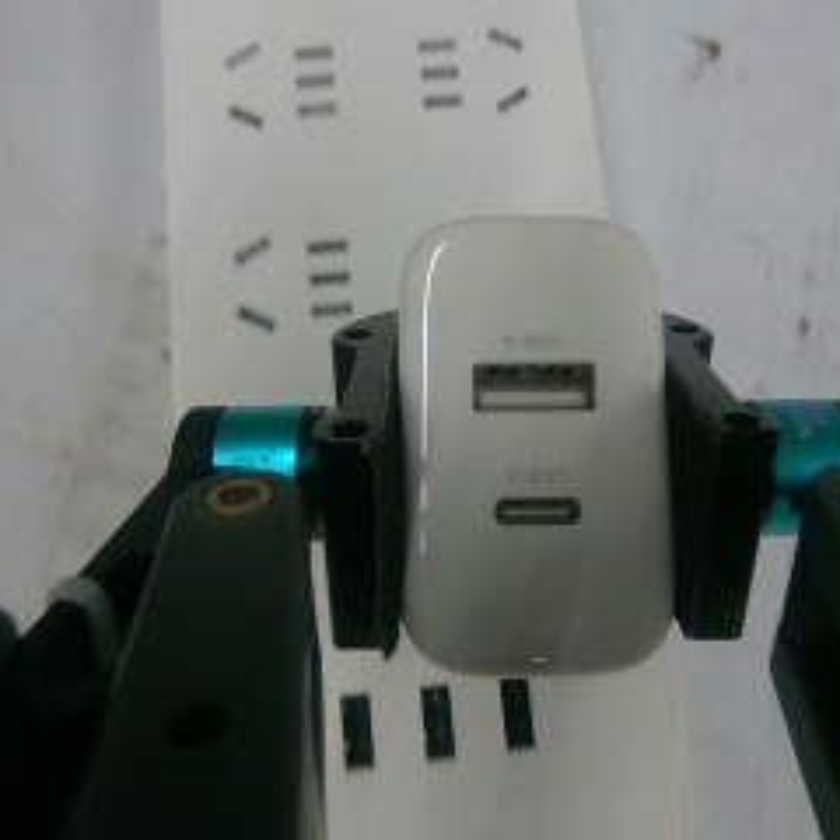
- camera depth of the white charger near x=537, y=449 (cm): 10
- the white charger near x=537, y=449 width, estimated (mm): 33
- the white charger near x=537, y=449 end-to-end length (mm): 59
